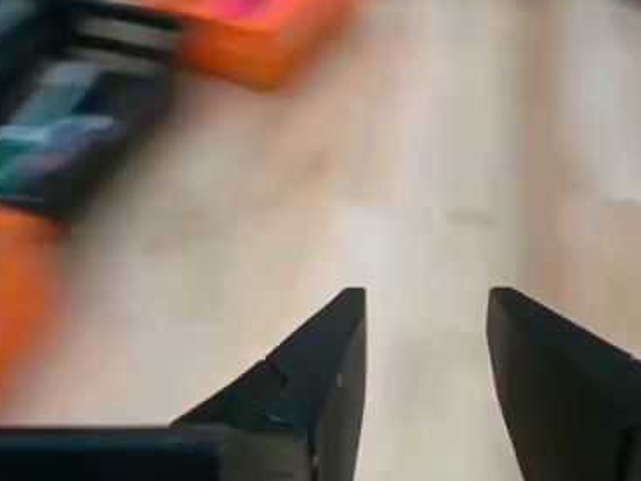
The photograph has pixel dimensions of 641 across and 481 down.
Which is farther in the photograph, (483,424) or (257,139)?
(257,139)

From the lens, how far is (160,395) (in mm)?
253

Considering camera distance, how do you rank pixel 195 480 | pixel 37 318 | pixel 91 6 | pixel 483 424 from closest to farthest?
pixel 195 480 → pixel 483 424 → pixel 37 318 → pixel 91 6

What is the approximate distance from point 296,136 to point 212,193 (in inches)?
2.50

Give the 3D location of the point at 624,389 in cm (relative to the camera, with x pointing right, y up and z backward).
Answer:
(3.6, -1.8, -6.4)

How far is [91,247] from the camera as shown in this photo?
1.001 feet

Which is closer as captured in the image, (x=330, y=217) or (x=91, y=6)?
(x=330, y=217)

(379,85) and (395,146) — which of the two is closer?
(395,146)

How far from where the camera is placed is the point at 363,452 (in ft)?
0.754

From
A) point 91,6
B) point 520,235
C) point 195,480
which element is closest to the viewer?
point 195,480

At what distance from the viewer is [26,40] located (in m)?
0.351

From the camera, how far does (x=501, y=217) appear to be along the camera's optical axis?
297 millimetres

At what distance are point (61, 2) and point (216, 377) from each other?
259 mm

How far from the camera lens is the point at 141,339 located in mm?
270

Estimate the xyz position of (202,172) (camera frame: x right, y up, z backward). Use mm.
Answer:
(-67, 39, -333)

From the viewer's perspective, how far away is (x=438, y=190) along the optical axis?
0.312 m

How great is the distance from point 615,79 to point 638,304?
183mm

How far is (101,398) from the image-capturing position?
0.834ft

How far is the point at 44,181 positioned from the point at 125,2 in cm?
13.5

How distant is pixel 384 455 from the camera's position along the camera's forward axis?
0.228m

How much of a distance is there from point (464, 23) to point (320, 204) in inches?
8.12

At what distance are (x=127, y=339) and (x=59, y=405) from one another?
0.122 feet

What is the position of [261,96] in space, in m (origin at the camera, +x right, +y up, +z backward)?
(-0.038, 0.095, -0.373)
